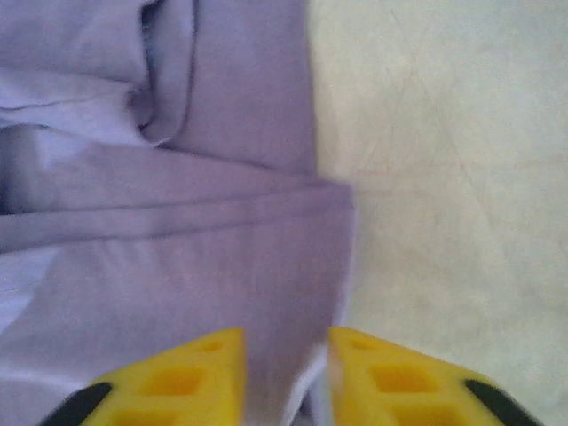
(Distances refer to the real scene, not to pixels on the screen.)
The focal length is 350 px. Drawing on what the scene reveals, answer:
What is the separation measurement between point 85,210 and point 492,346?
0.157 meters

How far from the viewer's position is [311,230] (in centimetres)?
12.5

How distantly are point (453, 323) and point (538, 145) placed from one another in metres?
0.056

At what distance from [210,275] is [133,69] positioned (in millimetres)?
81

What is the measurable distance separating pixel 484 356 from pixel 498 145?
63 millimetres

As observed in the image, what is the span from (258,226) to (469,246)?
7.0 cm

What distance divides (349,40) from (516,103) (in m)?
0.046

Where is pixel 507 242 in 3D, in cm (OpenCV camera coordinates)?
(6.3, 0.8, 9.6)

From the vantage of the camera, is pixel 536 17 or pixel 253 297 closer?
pixel 536 17

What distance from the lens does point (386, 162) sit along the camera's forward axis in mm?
101

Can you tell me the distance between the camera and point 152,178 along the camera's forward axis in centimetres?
13.6

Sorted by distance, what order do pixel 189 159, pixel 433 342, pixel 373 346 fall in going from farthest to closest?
pixel 189 159 > pixel 433 342 > pixel 373 346

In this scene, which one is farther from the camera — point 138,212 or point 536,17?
point 138,212

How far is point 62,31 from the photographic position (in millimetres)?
131

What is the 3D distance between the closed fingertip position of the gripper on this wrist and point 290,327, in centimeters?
4.1

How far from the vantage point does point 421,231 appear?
0.103 metres

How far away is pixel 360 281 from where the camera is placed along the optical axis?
112 millimetres

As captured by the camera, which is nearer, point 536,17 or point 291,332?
point 536,17

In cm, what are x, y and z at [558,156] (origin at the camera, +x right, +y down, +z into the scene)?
(7.1, -1.5, 8.8)

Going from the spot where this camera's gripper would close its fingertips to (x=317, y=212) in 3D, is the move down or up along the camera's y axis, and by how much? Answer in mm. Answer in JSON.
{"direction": "up", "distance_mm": 36}

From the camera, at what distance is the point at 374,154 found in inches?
4.01

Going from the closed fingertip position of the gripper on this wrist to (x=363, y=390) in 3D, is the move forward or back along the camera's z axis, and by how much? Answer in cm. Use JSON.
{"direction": "back", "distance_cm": 3.2}

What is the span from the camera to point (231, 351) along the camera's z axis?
75mm

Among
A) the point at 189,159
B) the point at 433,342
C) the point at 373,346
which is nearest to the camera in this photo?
the point at 373,346

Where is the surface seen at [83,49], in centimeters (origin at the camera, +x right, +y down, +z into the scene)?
(-7.4, -6.2, 13.0)

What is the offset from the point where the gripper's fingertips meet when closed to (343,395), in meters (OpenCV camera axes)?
(0.011, 0.001, -0.023)

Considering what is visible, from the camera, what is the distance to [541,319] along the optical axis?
0.322 ft
